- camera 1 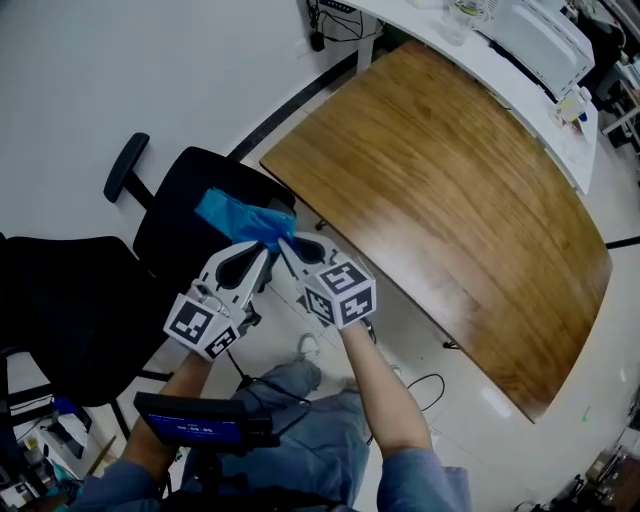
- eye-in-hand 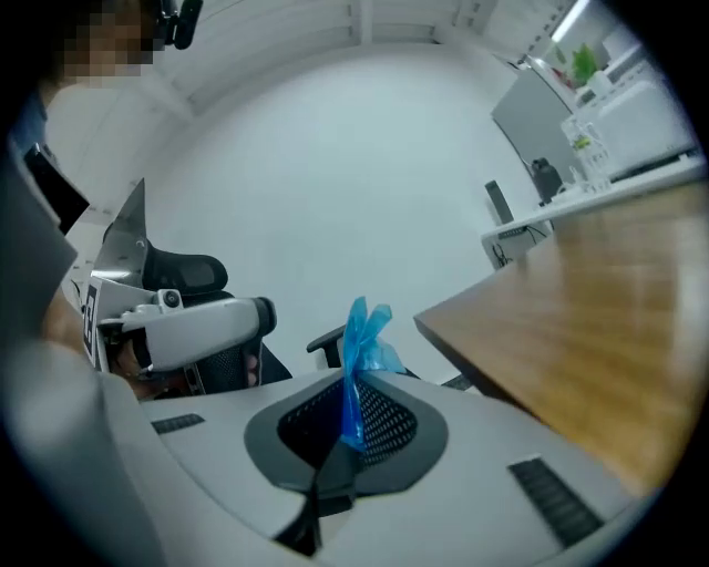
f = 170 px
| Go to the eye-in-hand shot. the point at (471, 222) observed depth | 71 centimetres |
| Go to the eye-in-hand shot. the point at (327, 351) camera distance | 69 centimetres |
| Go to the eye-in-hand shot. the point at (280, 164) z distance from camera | 73 centimetres |
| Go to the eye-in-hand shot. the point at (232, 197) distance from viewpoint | 75 centimetres |
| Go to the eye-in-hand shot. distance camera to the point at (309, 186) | 73 centimetres |
